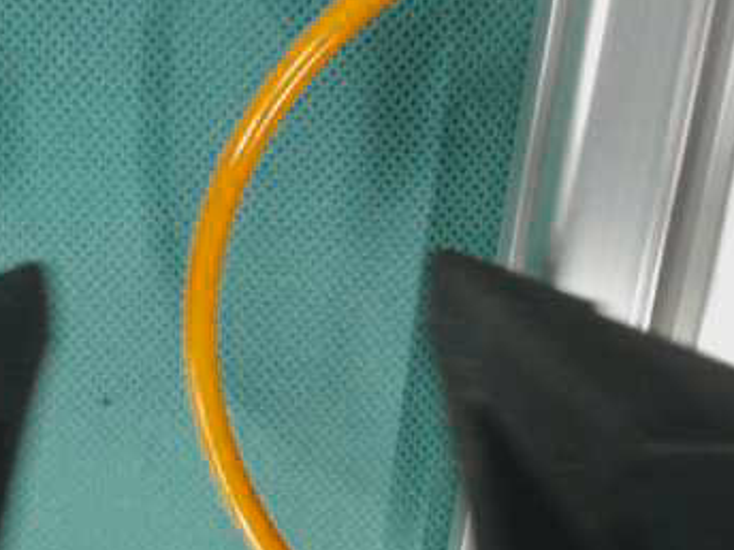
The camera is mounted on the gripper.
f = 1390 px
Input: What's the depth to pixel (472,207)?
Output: The camera is 0.194 meters from pixel (472,207).
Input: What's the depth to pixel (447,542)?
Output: The camera is 0.215 meters from pixel (447,542).
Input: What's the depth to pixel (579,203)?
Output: The camera is 0.170 meters from pixel (579,203).
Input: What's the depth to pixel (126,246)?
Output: The camera is 0.192 meters from pixel (126,246).
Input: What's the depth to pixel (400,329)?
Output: The camera is 0.201 meters from pixel (400,329).
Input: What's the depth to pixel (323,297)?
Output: The camera is 0.198 meters from pixel (323,297).
